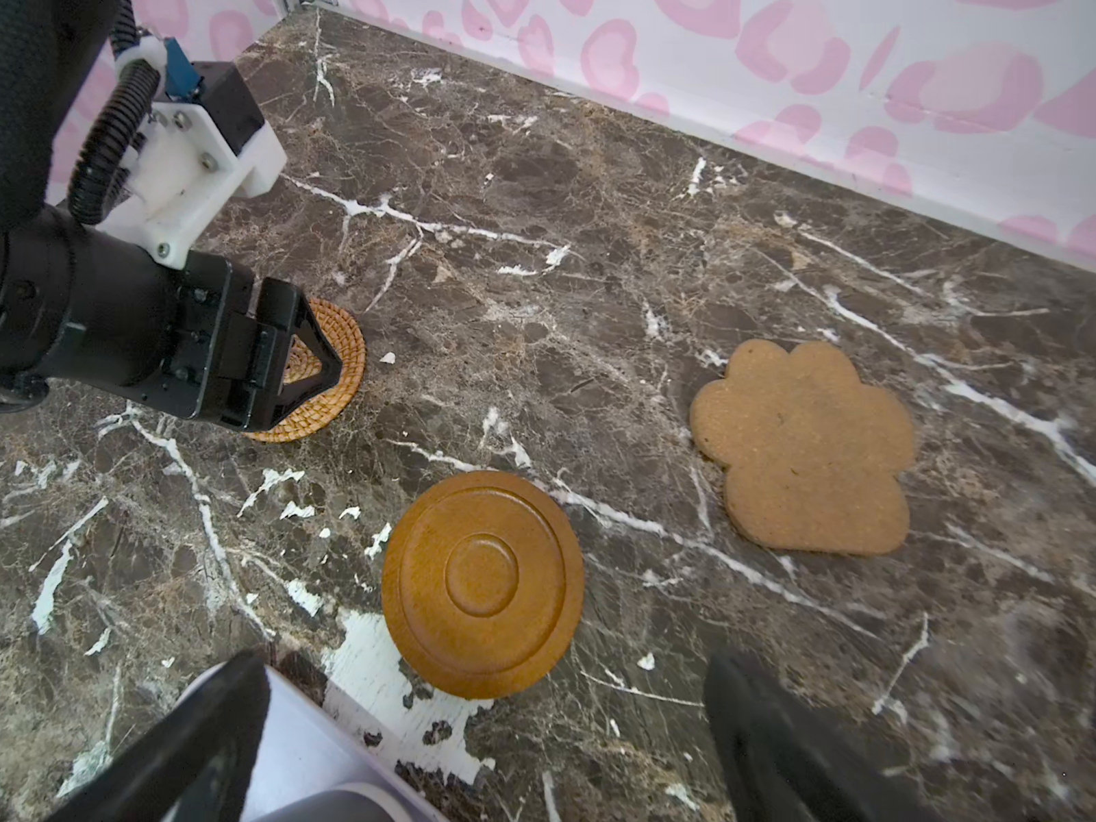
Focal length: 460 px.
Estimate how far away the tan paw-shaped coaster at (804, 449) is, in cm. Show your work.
Physical span ≈ 12.3 cm
Edge pixels: (792, 550), (810, 341)
Apparent span = √((810 - 792)² + (550 - 341)²) = 210 px
Depth = focal length × physical span / apparent span = 460 × 12.3 / 210 = 26.9 cm
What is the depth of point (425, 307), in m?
0.335
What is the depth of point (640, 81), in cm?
40.9
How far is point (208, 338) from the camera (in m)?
0.191
